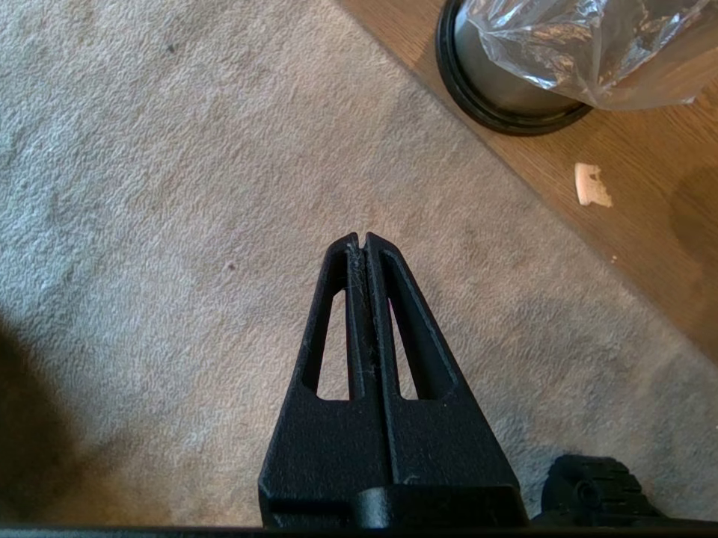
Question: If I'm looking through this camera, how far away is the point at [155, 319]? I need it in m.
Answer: around 0.602m

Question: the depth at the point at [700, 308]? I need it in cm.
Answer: around 67.6cm

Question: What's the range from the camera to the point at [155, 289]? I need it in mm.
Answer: around 601mm

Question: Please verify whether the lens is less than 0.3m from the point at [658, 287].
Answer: no

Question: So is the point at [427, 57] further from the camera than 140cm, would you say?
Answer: no

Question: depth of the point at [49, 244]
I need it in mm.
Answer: around 588mm

